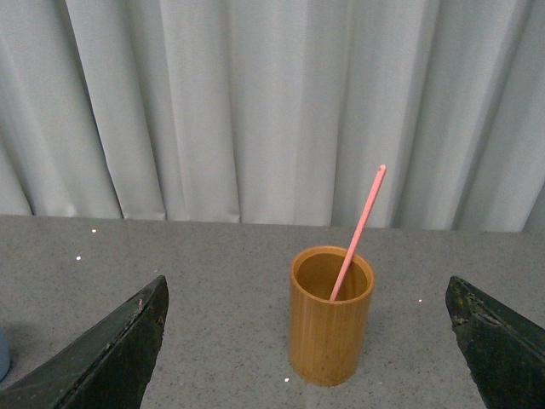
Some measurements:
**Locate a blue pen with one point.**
I don't see a blue pen.

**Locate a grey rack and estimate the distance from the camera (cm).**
I can't tell, because I don't see any grey rack.

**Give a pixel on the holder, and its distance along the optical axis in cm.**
[331, 333], 32 centimetres

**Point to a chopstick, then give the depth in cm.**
[358, 231], 34 centimetres

